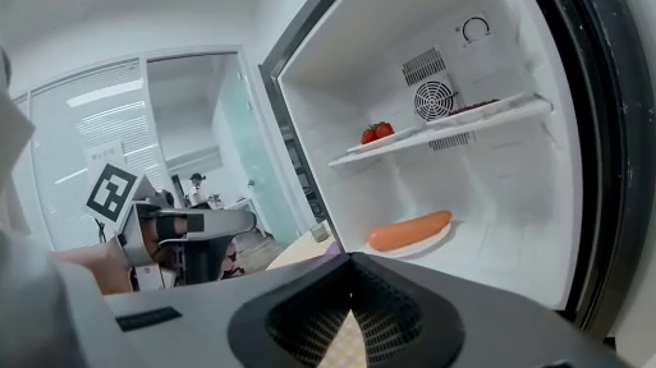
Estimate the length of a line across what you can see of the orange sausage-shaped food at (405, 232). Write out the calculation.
Actual size ≈ 16.2 cm
Endpoints: (368, 243), (449, 221)
Size in pixels = sqrt((449 - 368)^2 + (243 - 221)^2) = 84 px
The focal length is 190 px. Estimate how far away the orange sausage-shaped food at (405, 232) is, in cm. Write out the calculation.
Distance = focal length * actual size / size in pixels = 190 * 16.2 / 84 = 36.6 cm
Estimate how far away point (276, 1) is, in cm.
128.2
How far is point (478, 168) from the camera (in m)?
0.329
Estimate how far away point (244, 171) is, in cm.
225.7
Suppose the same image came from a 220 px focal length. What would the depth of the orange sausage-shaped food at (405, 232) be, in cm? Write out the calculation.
Distance = focal length * actual size / size in pixels = 220 * 16.2 / 84 = 42.4 cm
